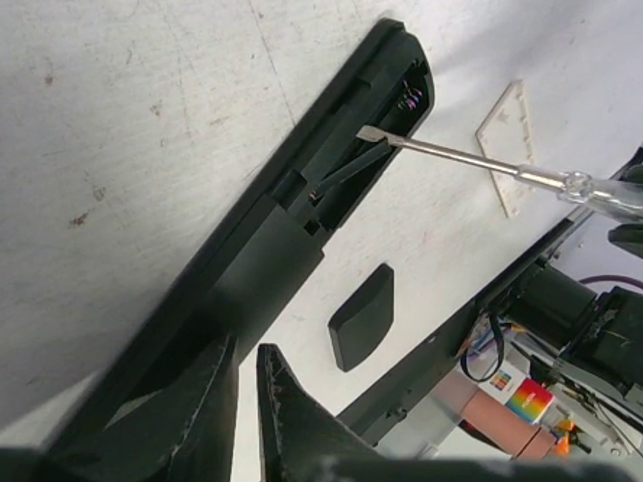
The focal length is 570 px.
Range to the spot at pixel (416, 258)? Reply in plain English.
It's roughly 28.1 centimeters from the lens.

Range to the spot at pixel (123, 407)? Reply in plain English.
It's roughly 13.4 centimeters from the lens.

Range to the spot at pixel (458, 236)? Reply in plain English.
It's roughly 31.9 centimeters from the lens.

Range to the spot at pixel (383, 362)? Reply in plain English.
It's roughly 34.8 centimeters from the lens.

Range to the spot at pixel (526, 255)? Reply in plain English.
It's roughly 51.1 centimeters from the lens.

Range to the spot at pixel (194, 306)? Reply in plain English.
It's roughly 13.6 centimeters from the lens.

